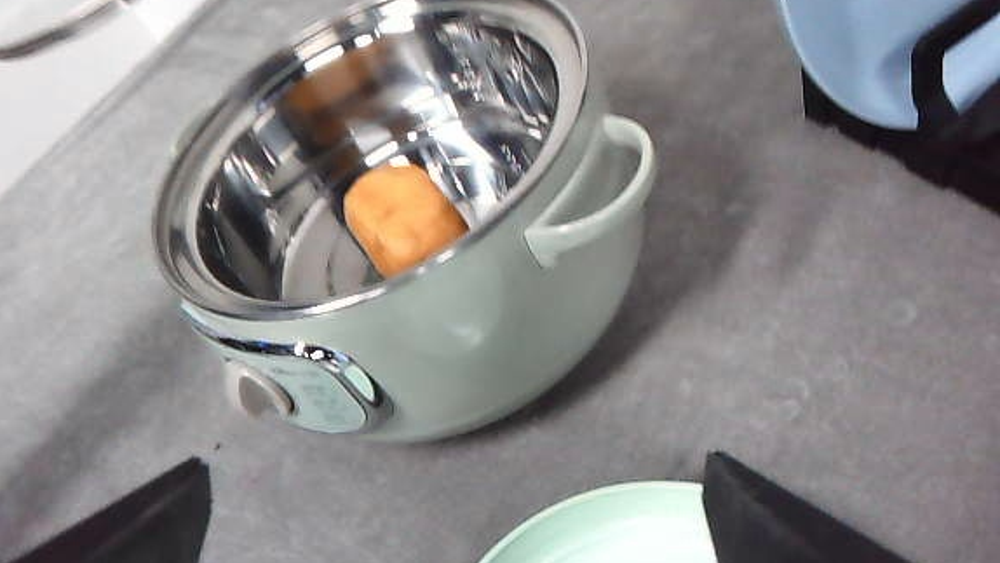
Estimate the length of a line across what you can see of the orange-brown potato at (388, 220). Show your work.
Real size: about 5.2 cm
Endpoints: (358, 241), (438, 188)
Size in the image = sqrt((438 - 358)^2 + (241 - 188)^2) = 96 px
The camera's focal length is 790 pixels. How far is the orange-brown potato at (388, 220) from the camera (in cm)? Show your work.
Depth = focal length * real size / size in the image = 790 * 5.2 / 96 = 42.8 cm
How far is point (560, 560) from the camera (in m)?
0.35
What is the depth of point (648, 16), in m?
0.58
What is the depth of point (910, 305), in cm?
37.3
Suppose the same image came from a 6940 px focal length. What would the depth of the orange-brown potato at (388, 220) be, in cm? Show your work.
Depth = focal length * real size / size in the image = 6940 * 5.2 / 96 = 375.9 cm
